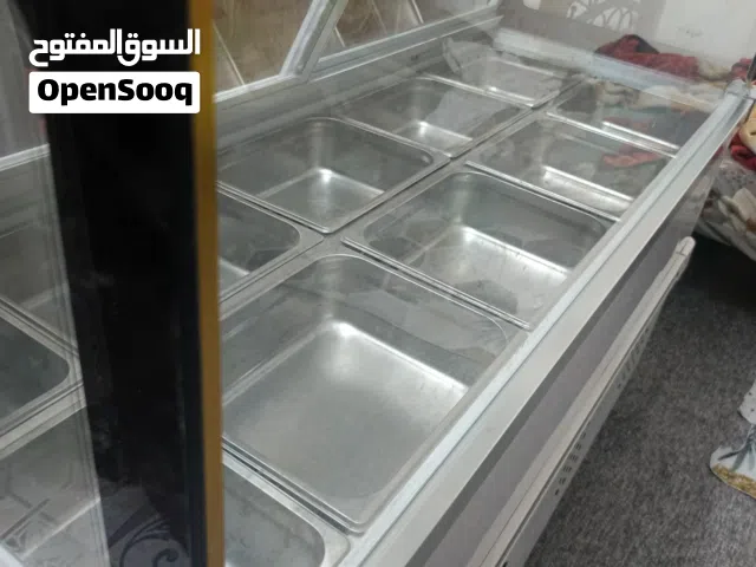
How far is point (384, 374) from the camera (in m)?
0.656
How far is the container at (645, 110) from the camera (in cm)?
141.3
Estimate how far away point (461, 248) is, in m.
0.889
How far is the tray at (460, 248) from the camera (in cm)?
94.1
